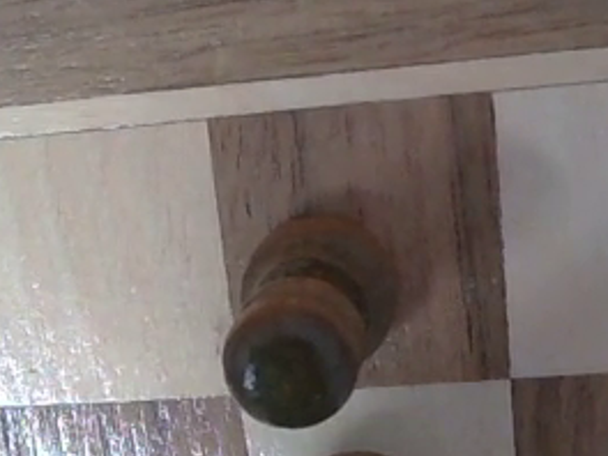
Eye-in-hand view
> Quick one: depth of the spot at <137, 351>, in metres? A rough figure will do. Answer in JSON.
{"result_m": 0.10}
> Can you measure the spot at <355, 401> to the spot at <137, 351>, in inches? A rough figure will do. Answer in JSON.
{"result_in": 1}
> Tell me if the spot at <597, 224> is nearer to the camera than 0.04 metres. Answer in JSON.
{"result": false}
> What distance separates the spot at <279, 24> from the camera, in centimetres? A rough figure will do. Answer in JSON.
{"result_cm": 9}
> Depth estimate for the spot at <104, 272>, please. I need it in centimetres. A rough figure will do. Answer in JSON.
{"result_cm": 10}
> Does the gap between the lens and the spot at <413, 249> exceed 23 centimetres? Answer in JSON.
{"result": false}
